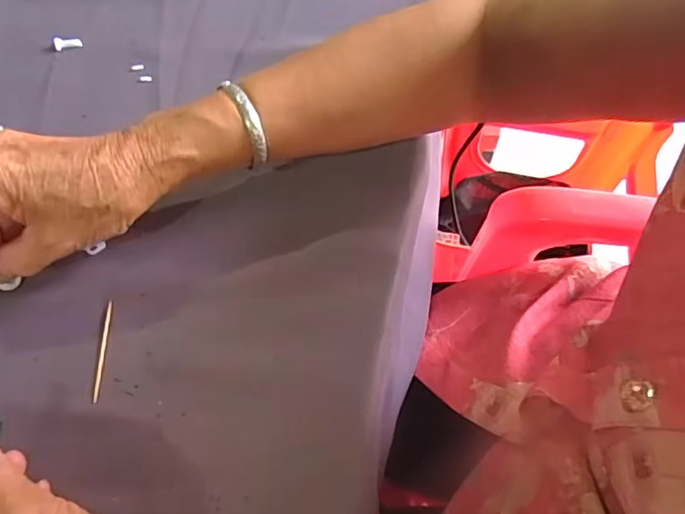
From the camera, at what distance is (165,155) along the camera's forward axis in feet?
0.979

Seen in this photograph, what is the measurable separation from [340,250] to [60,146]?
0.169 metres

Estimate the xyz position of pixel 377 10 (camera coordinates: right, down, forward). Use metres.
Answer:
(0.031, -0.224, 0.487)

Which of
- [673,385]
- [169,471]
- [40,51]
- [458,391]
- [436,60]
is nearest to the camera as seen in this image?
[673,385]

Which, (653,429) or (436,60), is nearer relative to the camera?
(653,429)

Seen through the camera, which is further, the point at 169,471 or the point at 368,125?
the point at 368,125

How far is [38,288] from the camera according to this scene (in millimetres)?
331

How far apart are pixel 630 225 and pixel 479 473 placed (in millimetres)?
206

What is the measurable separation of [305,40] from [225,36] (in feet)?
0.220

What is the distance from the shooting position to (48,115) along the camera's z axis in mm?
416

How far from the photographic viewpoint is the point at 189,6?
0.463m

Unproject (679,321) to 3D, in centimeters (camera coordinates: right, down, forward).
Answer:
(12.9, 2.5, 20.6)

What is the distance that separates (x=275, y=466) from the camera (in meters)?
0.287

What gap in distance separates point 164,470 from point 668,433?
235mm

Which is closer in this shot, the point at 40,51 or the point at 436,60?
the point at 436,60

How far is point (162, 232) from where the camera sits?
35.4cm

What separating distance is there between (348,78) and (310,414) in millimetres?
195

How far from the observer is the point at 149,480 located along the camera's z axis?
0.280m

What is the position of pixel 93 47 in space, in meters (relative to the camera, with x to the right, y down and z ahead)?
(-0.205, -0.173, 0.442)

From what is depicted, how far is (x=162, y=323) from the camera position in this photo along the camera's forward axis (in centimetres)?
32.1

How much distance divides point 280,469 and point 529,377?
0.162m

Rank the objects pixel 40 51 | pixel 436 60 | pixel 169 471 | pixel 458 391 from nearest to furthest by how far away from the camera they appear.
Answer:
pixel 169 471
pixel 436 60
pixel 458 391
pixel 40 51

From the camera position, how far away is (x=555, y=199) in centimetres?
40.2
